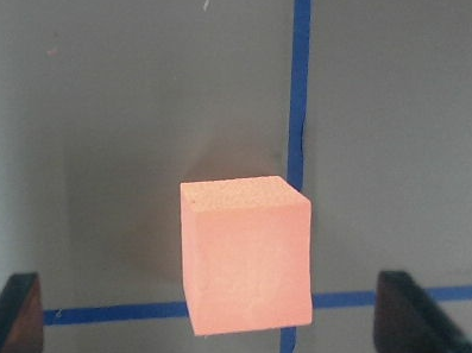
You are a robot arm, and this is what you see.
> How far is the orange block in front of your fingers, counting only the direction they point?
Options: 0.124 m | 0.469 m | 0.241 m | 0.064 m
0.124 m
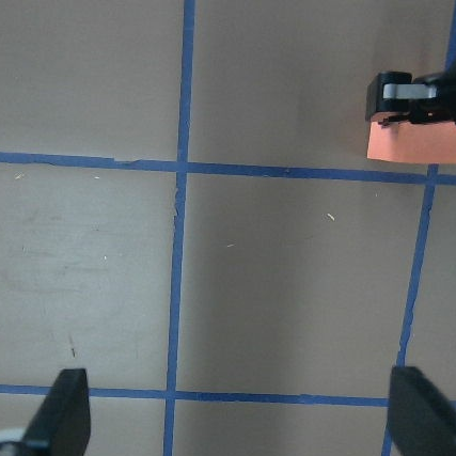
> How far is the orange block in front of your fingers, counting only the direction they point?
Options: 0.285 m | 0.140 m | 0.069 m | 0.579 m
0.285 m
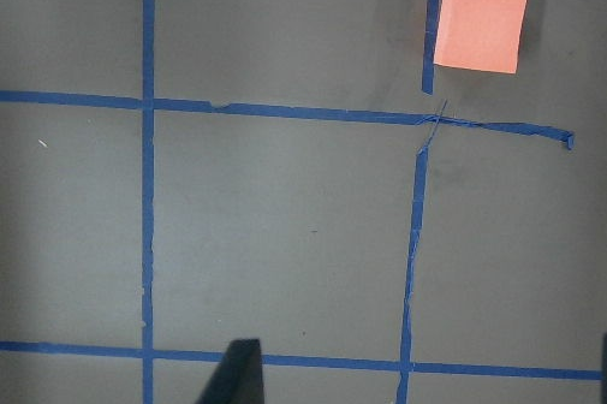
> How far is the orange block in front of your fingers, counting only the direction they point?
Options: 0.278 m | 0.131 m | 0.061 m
0.278 m
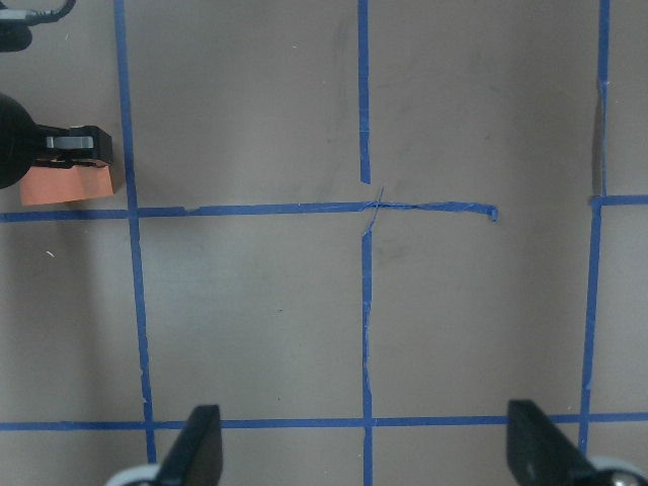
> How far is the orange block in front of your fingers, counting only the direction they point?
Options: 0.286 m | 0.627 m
0.286 m
